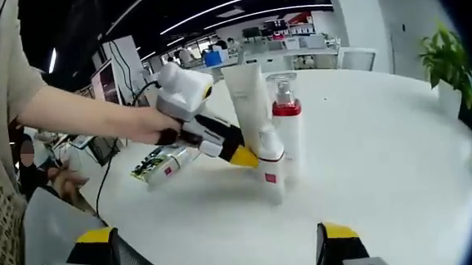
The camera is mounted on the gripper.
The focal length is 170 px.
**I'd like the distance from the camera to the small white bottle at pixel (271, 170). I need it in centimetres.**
Maybe 20.8 cm.

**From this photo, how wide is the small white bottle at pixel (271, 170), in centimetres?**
Somewhere near 3.0 cm.

